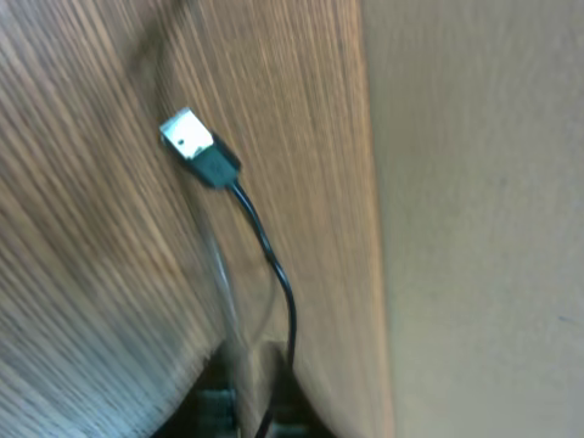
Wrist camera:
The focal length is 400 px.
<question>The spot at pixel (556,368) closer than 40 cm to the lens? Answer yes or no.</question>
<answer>yes</answer>
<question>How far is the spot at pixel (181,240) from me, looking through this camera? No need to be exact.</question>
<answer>That's 14 cm.</answer>
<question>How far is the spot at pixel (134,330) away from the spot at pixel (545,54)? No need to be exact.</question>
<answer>18 cm or so.</answer>
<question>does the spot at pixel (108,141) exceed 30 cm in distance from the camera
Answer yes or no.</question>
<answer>no</answer>
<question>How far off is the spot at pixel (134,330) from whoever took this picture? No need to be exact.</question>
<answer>About 14 cm from the camera.</answer>
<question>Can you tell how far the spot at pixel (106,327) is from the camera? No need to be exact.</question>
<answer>I'd say 13 cm.</answer>
